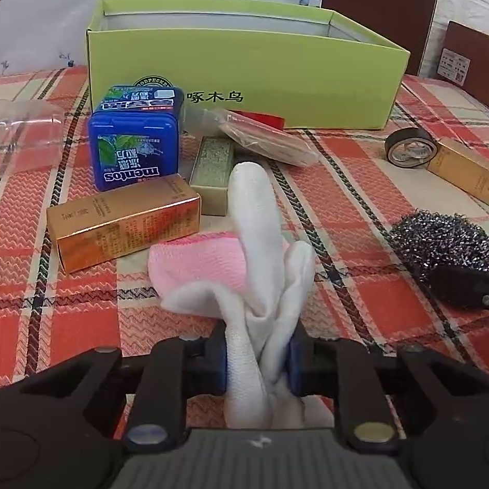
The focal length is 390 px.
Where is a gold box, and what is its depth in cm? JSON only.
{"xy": [117, 222], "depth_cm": 18.1}
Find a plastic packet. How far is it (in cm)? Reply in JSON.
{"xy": [258, 138], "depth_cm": 24.1}
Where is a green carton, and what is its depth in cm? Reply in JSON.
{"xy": [310, 66], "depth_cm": 29.2}
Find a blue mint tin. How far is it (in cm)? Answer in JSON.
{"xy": [135, 124], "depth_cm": 20.4}
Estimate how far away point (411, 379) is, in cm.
8.1
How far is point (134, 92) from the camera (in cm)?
22.7
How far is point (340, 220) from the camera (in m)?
0.239
